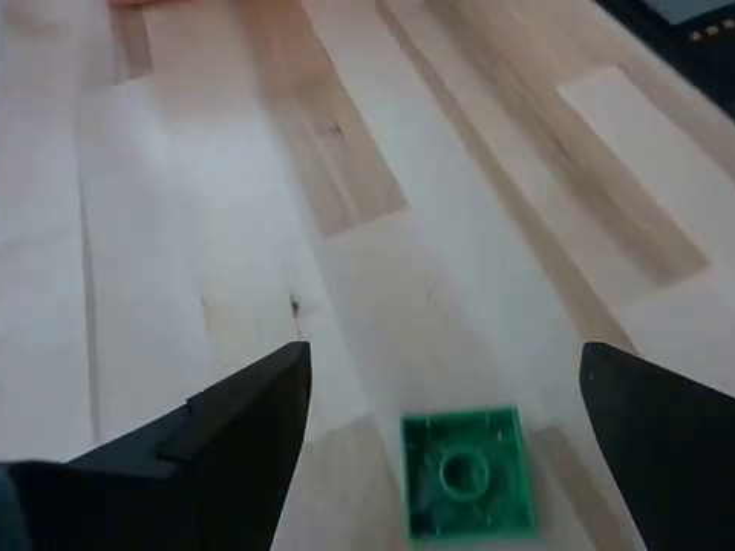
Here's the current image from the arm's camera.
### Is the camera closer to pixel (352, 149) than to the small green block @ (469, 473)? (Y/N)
N.

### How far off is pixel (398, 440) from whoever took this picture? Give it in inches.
Roughly 6.1 inches from the viewpoint.

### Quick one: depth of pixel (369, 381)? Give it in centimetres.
The depth is 16.7 centimetres.

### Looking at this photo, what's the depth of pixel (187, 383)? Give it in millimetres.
Looks like 178 millimetres.

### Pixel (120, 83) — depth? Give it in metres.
I'd say 0.278 metres.

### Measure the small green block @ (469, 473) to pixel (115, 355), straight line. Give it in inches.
Best guess: 5.3 inches.

